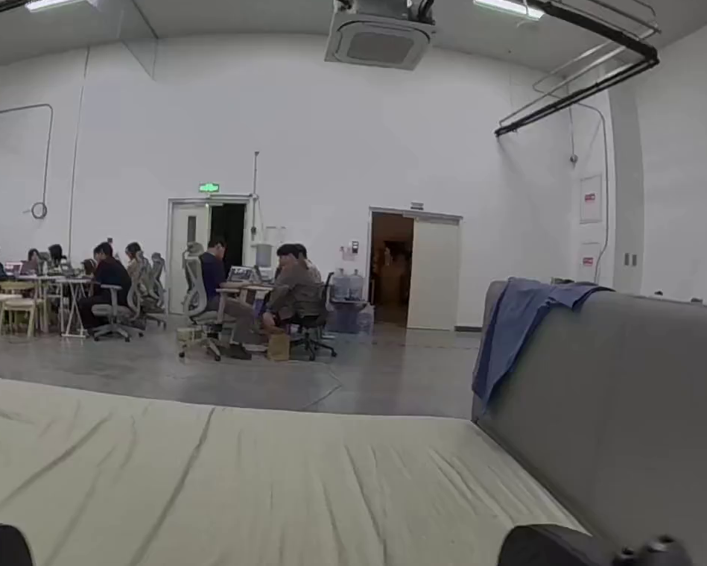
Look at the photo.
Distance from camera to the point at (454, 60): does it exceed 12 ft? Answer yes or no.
yes

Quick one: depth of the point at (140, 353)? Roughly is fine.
13 ft

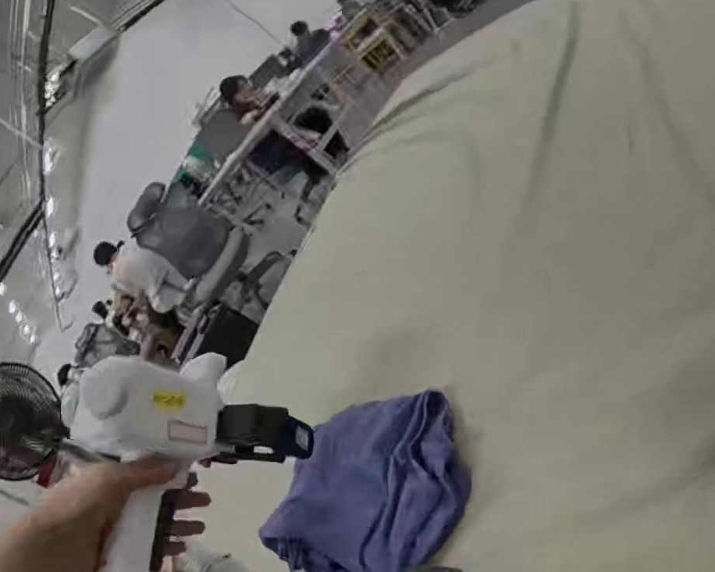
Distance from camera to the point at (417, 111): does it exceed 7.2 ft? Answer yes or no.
no

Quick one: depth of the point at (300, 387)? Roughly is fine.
2 ft

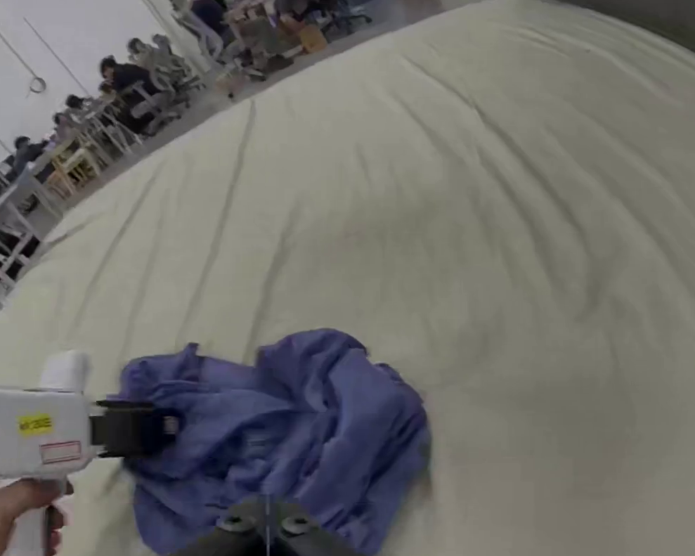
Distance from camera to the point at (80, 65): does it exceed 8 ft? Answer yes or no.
yes

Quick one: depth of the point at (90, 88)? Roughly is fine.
20 ft

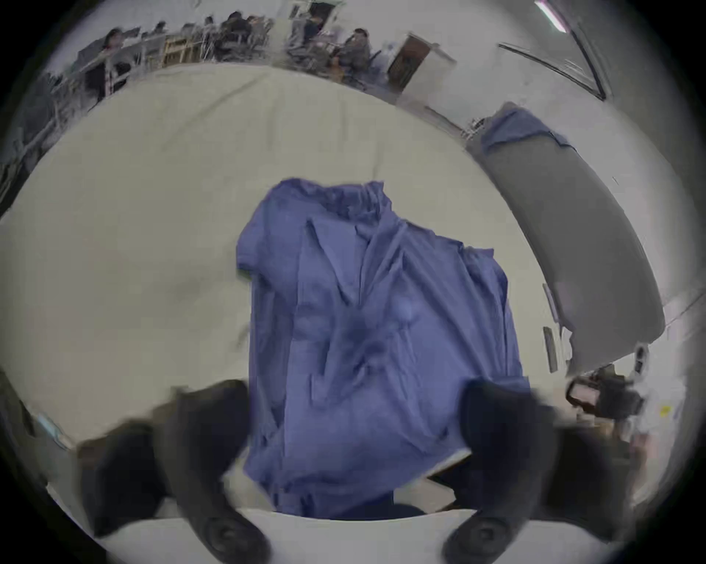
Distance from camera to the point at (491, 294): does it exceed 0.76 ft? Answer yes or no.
yes

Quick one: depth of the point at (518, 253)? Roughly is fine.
2 ft

